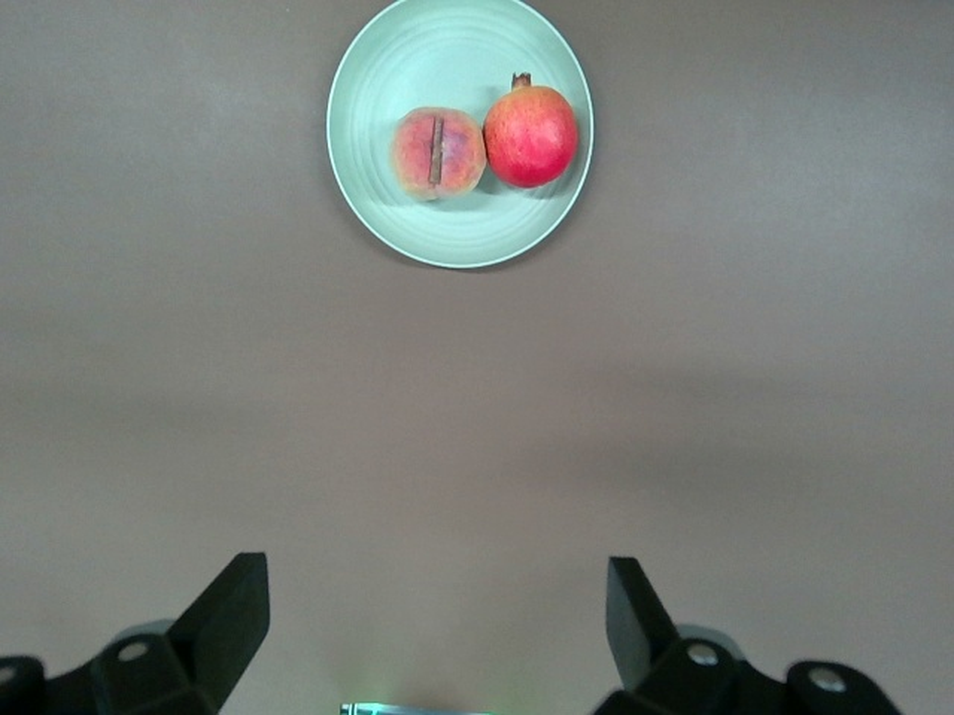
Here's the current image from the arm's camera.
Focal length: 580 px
the red-yellow pomegranate near <531, 137> lateral side relative to the gripper: right
axial distance tip to the red-yellow pomegranate near <531, 137>: 12 in
lateral and vertical gripper move to the peach near <438, 157>: 1 in to the left and 7 in up
in-hand camera vertical offset from the gripper axis to the red-yellow pomegranate near <531, 137>: 8 in up
forward distance from the fingertips along the approach axis to the peach near <438, 157>: 12 in
